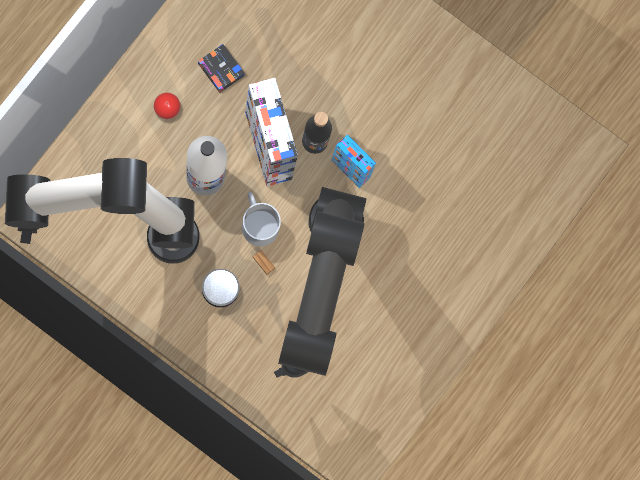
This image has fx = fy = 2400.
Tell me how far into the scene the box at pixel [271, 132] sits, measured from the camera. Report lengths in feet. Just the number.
17.2

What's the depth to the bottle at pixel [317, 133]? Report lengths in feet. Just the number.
17.6

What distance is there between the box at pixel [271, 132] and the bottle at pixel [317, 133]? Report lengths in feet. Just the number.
0.5

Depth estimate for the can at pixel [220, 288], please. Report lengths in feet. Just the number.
17.8

